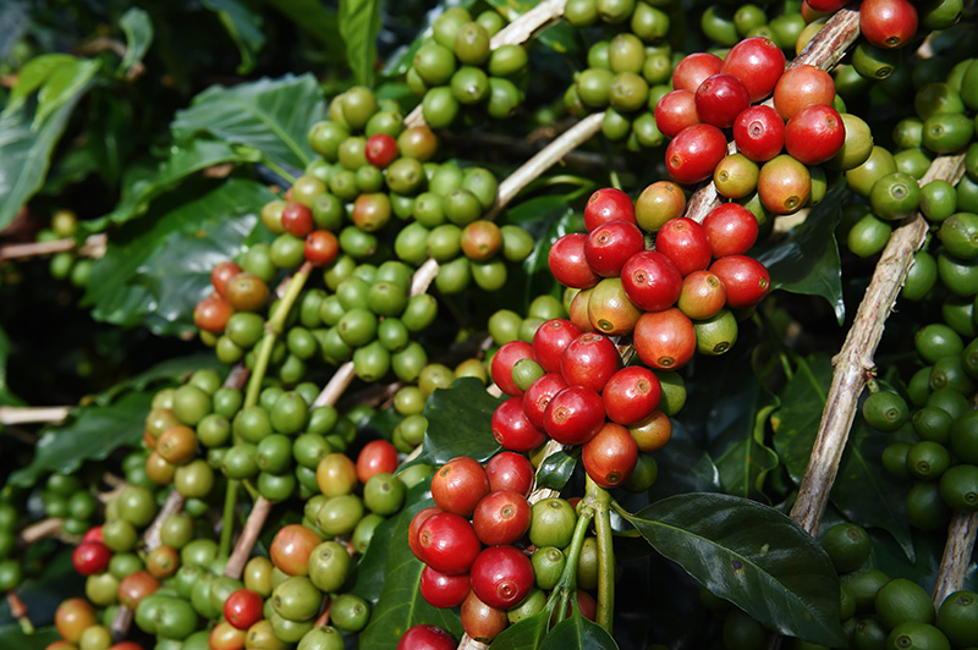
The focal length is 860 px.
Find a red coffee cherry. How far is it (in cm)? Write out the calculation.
Location: (501, 577)
Edge pixels: (472, 590), (531, 563)
Size in pixels = √((531 − 472)² + (590 − 563)²) = 65 px
True size ≈ 1.5 cm
Depth = focal length × true size / size in pixels = 860 × 1.5 / 65 = 19.8 cm
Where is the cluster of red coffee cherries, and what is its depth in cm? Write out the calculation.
Location: (476, 540)
Edge pixels: (471, 635), (481, 467)
Size in pixels = √((481 − 471)² + (635 − 467)²) = 168 px
True size ≈ 4.0 cm
Depth = focal length × true size / size in pixels = 860 × 4.0 / 168 = 20.5 cm
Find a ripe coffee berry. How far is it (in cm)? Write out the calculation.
Location: (610, 456)
Edge pixels: (600, 485), (620, 425)
Size in pixels = √((620 − 600)² + (485 − 425)²) = 63 px
True size ≈ 1.5 cm
Depth = focal length × true size / size in pixels = 860 × 1.5 / 63 = 20.5 cm
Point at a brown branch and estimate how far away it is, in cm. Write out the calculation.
Location: (861, 356)
Edge pixels: (798, 521), (938, 158)
Size in pixels = √((938 − 798)² + (521 − 158)²) = 389 px
True size ≈ 10.8 cm
Depth = focal length × true size / size in pixels = 860 × 10.8 / 389 = 23.9 cm
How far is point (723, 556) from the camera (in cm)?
20.6
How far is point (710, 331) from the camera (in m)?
0.213
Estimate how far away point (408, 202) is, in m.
0.312
